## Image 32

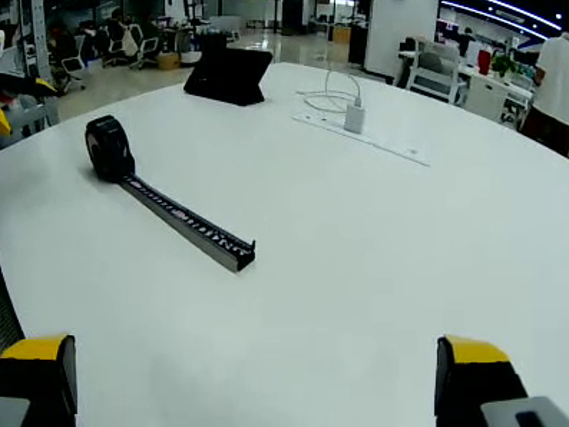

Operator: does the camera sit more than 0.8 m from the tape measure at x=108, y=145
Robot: no
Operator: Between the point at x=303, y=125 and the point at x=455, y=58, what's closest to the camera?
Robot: point at x=303, y=125
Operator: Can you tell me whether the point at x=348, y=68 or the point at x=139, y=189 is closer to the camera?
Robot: point at x=139, y=189
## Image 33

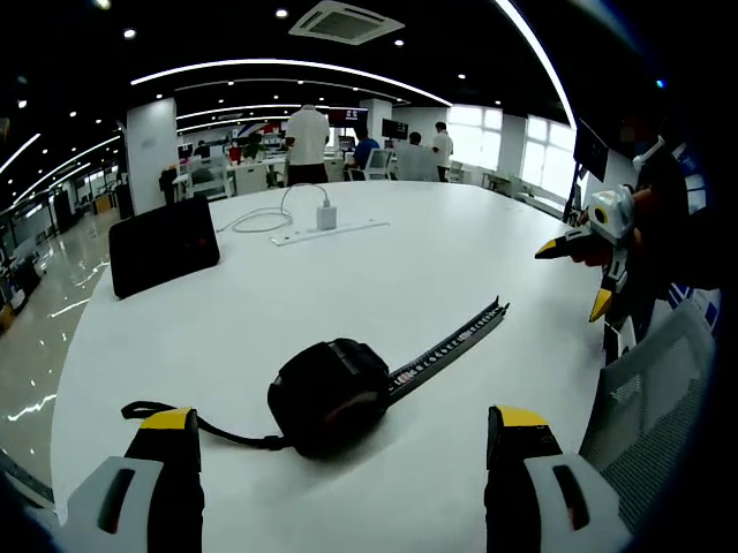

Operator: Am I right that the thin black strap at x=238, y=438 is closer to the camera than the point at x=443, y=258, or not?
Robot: yes
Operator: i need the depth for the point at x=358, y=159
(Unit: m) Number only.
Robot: 3.11
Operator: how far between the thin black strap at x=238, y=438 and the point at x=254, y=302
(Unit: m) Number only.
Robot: 0.19
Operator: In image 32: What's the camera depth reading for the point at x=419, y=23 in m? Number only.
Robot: 4.10
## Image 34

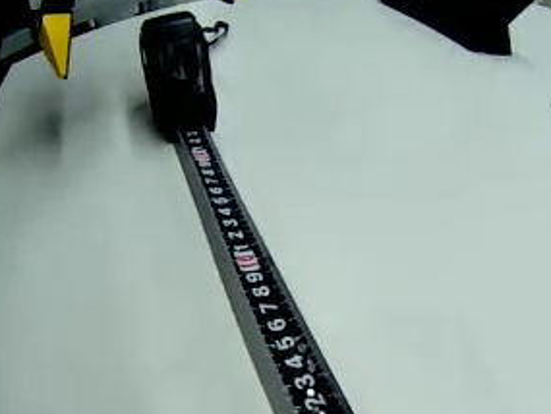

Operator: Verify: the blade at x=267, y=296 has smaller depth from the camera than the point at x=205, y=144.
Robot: yes
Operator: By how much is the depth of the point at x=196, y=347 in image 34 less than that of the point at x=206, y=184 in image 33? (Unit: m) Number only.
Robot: 2.10
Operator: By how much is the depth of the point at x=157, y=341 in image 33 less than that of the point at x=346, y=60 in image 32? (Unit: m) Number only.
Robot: 4.74
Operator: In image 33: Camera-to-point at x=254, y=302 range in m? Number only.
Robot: 0.31
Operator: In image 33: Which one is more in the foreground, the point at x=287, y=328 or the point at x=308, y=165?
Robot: point at x=287, y=328
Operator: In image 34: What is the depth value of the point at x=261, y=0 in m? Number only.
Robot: 0.58
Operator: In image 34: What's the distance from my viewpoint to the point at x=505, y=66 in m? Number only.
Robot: 0.43
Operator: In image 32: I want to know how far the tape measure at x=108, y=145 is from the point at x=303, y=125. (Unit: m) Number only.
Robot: 0.38
